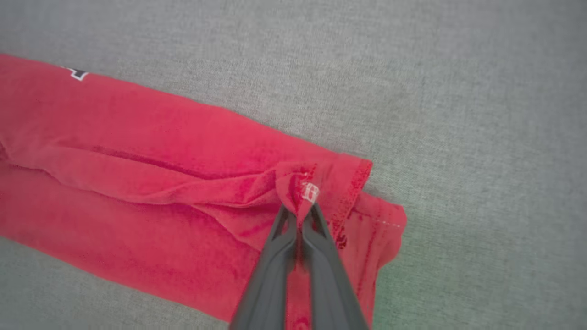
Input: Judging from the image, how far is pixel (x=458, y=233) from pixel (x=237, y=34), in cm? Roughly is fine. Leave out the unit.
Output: 20
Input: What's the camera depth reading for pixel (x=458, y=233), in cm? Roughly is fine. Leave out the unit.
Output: 13
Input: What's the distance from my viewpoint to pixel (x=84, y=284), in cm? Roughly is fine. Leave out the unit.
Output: 16
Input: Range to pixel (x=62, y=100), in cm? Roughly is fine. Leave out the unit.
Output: 16
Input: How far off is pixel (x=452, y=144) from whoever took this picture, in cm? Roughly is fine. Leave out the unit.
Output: 14
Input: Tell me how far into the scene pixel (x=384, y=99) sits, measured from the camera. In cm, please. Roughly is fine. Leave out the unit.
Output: 15
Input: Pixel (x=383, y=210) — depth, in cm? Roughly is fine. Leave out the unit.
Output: 12
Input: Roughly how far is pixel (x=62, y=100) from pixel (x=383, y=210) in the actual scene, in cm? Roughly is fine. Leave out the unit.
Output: 24
